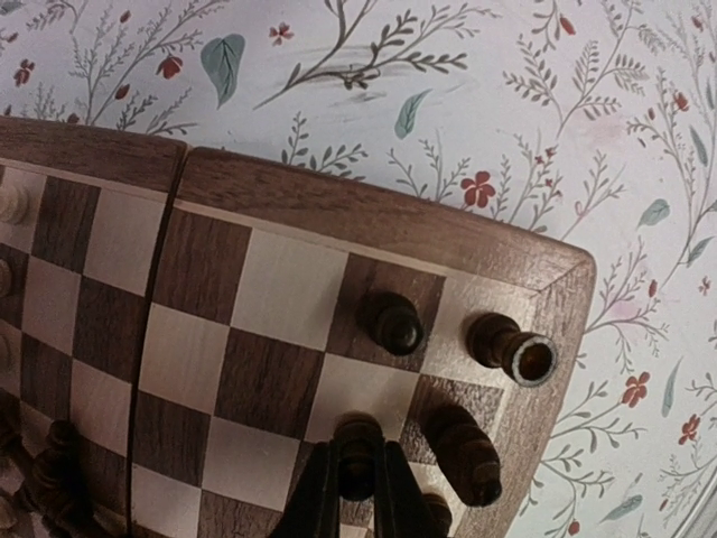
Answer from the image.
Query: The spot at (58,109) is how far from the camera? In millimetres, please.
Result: 134
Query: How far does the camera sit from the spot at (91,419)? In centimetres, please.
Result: 10.9
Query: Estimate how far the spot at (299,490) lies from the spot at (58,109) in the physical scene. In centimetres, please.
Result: 18.8
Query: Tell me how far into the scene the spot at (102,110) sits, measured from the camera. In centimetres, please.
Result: 13.4
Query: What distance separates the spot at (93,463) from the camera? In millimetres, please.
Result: 109
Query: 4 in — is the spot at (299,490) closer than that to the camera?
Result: Yes
